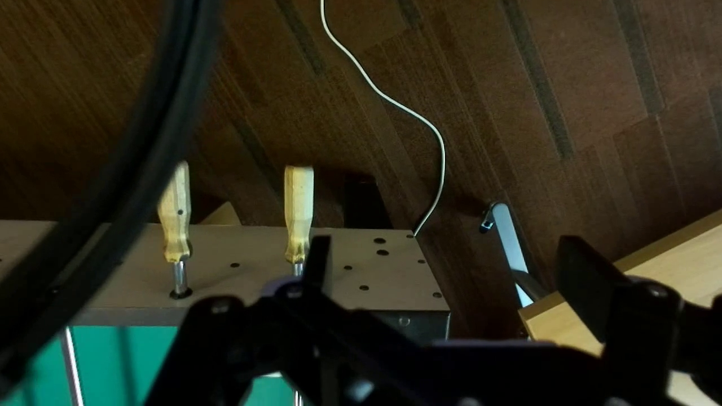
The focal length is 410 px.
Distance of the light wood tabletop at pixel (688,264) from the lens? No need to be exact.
65 cm
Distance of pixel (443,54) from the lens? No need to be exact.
130 cm
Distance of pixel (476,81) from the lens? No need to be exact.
134 cm
